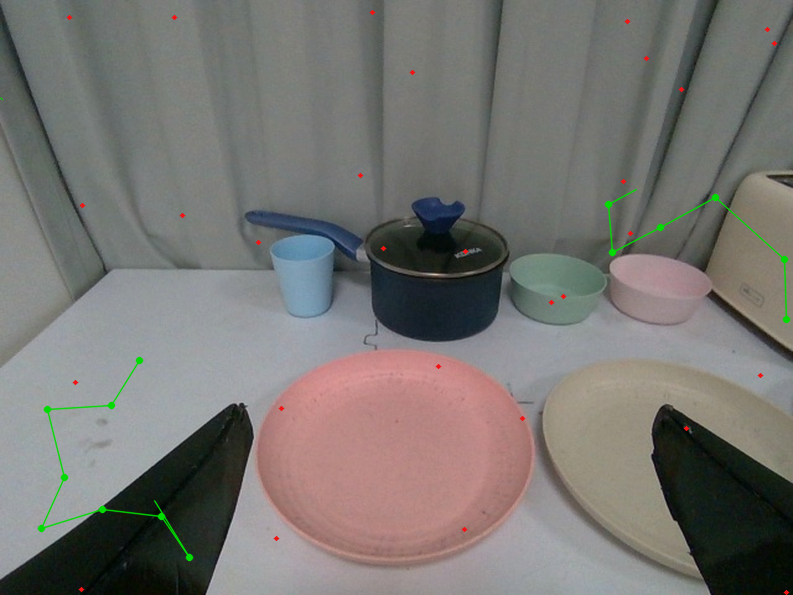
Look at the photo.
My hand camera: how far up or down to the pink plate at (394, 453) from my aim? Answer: 259mm down.
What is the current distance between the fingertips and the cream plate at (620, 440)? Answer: About 389mm.
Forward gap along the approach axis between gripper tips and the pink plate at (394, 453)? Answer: About 232mm.
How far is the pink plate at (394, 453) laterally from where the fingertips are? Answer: 10mm left.
